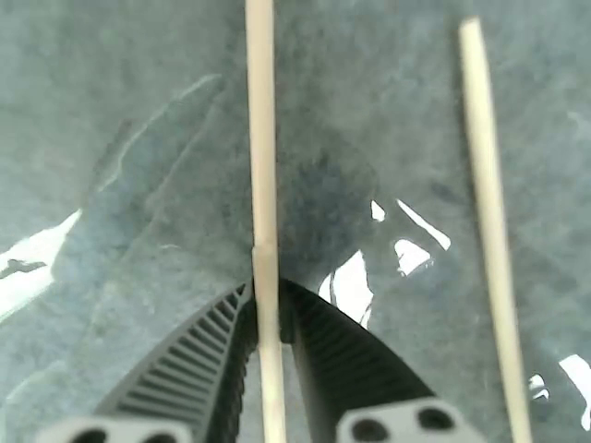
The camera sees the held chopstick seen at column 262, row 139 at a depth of 12.7 cm.
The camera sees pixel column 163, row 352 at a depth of 9.5 cm.
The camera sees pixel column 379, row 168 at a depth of 13.4 cm.
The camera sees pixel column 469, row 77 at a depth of 12.1 cm.
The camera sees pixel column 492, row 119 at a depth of 12.4 cm.
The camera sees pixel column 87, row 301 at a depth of 15.2 cm.
